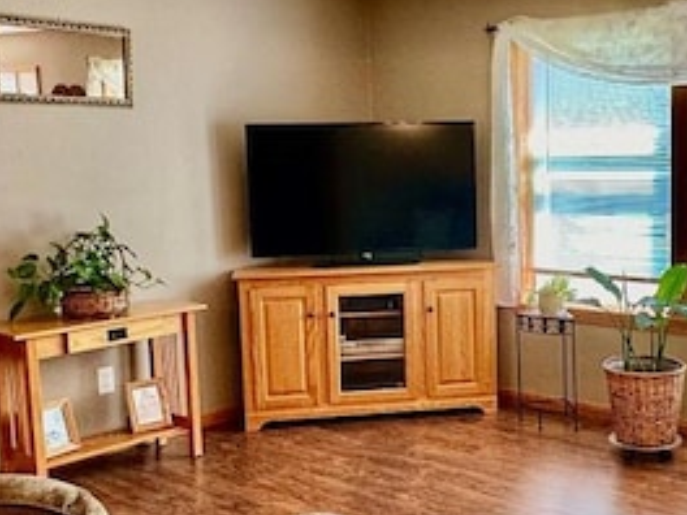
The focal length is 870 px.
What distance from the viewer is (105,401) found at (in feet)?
15.2

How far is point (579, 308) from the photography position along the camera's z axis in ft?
15.3

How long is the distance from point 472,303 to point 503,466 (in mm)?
1095

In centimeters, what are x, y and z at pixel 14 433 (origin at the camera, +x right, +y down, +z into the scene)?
(-144, 79, 423)

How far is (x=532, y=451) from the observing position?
4212 mm

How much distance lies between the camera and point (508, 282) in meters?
4.94

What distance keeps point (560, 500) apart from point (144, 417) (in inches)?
83.3

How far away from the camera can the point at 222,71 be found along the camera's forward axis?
5.00 m

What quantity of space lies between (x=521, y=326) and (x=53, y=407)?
7.85 ft

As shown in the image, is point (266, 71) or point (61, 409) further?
point (266, 71)

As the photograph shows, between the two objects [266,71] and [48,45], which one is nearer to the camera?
[48,45]

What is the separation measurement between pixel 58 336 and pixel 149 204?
994 millimetres

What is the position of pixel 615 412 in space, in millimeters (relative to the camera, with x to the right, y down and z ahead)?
(1324, 753, 4086)

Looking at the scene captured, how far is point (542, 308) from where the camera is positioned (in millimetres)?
4598

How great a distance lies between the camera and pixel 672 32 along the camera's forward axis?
13.5ft

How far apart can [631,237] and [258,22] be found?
2436 mm

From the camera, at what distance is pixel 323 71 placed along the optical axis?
5445 millimetres

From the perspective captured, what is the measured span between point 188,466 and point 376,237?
155cm

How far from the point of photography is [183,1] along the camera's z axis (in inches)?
189

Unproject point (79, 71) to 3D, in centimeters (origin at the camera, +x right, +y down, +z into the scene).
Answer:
(-123, -90, 446)
